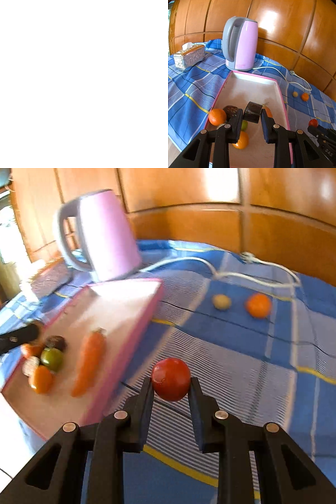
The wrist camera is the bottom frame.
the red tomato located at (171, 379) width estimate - 1.0 inches
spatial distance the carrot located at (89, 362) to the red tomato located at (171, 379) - 5.0 inches
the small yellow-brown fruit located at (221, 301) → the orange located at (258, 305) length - 2.4 inches
